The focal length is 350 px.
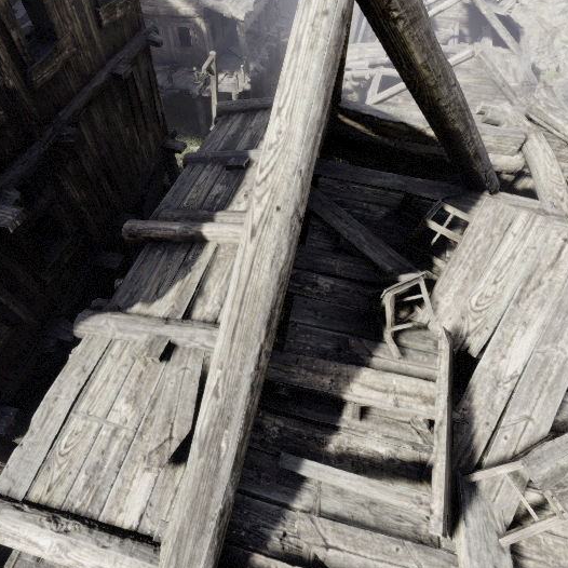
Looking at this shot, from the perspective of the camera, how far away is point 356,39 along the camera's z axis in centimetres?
3367

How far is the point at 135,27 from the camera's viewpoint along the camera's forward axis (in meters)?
8.09

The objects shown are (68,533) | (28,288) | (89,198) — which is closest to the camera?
(68,533)

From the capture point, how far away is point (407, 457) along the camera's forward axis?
3.62 m

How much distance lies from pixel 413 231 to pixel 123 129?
23.5 feet

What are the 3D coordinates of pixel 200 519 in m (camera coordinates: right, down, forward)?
(-0.64, 1.79, 2.53)

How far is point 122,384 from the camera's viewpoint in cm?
396

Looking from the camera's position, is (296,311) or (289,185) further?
(296,311)

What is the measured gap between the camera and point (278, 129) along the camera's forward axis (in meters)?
2.75

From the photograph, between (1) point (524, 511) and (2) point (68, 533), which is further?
(1) point (524, 511)

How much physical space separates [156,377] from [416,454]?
9.84ft

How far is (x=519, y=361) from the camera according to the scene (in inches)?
146

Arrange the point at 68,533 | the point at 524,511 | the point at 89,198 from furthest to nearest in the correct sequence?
the point at 89,198
the point at 524,511
the point at 68,533

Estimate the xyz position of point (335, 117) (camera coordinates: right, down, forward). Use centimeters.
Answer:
(112, -374, 801)

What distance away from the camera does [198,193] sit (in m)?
6.25

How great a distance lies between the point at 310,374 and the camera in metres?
3.78

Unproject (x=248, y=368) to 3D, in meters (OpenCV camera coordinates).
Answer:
(-0.28, 0.65, 2.62)

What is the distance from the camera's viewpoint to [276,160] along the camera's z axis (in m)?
2.72

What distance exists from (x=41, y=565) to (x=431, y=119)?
8556 millimetres

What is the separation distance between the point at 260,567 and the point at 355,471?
123cm

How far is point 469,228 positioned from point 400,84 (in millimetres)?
18088

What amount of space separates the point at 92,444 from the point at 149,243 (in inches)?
124

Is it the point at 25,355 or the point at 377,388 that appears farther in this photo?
the point at 25,355
